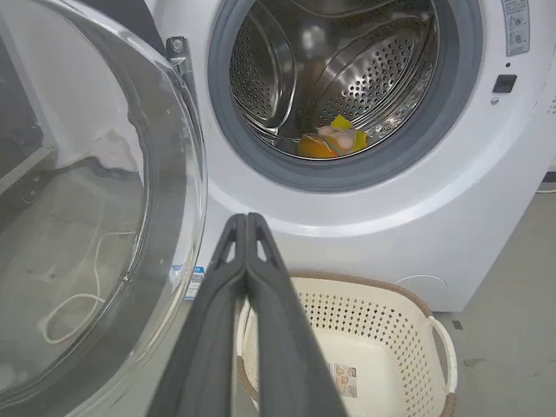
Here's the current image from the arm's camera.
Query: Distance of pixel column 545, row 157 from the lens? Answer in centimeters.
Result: 42.6 centimeters
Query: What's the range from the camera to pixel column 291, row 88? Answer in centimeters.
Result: 77.1 centimeters
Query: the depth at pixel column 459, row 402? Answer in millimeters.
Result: 543 millimeters
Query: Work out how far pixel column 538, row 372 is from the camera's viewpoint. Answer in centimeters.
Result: 58.2 centimeters
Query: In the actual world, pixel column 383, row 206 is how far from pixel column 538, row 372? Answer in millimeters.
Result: 448 millimeters
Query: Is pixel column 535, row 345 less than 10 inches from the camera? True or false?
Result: false
